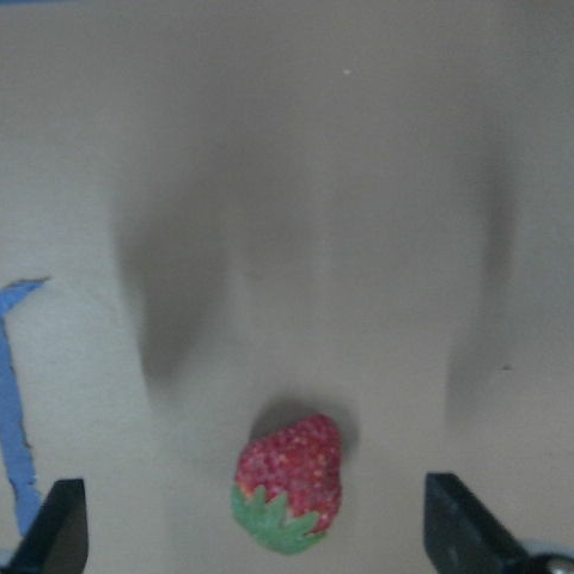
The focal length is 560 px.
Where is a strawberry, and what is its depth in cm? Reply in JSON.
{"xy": [286, 493], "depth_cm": 14.8}
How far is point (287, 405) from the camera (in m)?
0.170
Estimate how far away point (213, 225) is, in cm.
14.9
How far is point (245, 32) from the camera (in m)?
0.131
